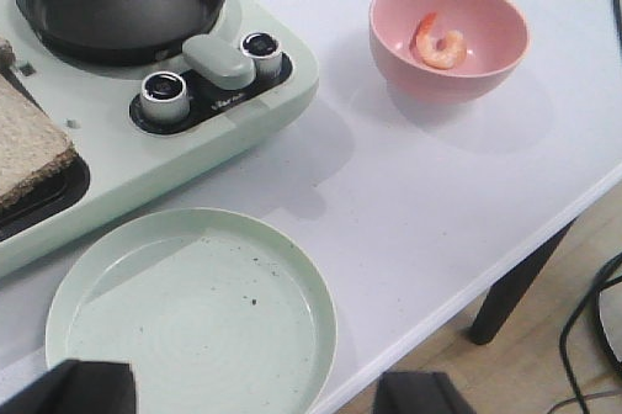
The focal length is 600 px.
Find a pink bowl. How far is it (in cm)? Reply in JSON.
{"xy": [494, 27], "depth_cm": 53.9}
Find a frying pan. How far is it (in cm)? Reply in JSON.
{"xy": [102, 31], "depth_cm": 48.1}
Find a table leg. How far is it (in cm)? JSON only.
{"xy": [510, 288], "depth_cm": 105.6}
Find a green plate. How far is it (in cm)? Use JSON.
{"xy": [203, 298], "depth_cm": 41.6}
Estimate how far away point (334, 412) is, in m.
0.39
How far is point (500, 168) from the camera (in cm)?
50.3
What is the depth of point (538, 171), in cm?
50.2
